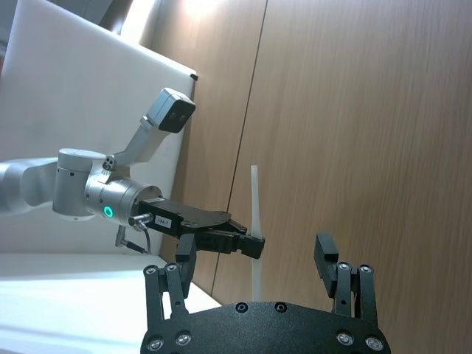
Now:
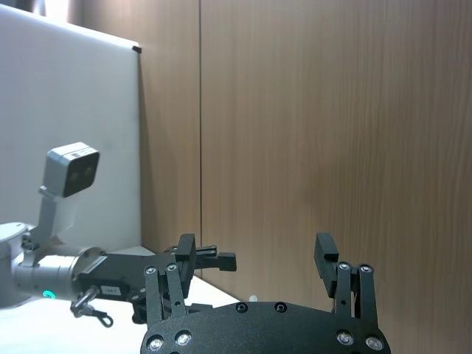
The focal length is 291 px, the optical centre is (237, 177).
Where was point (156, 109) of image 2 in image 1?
[200, 130]
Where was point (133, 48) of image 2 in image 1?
[191, 75]
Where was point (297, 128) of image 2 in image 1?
[329, 162]
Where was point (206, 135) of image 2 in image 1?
[243, 158]
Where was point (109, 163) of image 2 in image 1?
[147, 171]
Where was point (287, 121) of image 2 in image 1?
[321, 154]
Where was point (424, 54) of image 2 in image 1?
[457, 109]
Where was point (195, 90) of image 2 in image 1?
[239, 117]
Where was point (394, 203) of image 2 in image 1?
[414, 243]
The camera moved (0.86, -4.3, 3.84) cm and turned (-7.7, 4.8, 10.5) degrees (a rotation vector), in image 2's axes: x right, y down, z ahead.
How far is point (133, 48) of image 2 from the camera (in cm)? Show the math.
Match in image 1: (191, 75)
Lens distortion: small
Without the rotation = (191, 75) rotated by (7.7, -4.8, -10.5) degrees = (139, 40)
Disparity in y = 40 - 48 = -8 px, too small to triangulate
Estimated depth ≈ 94.6 cm
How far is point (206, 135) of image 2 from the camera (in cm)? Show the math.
Match in image 1: (243, 158)
Lens distortion: small
Without the rotation = (243, 158) rotated by (7.7, -4.8, -10.5) degrees = (211, 120)
Disparity in y = 120 - 135 = -15 px
Pixels from centre = 120 - 177 = -57 px
Depth = (focal length · move down - pixels from centre · move ahead) / disparity = (291 · (-4.3) - (-57) · 3.84) / (-15) = (-1251.3 - (-218.88)) / (-15) = -1032.42 / (-15) = 68.8 cm
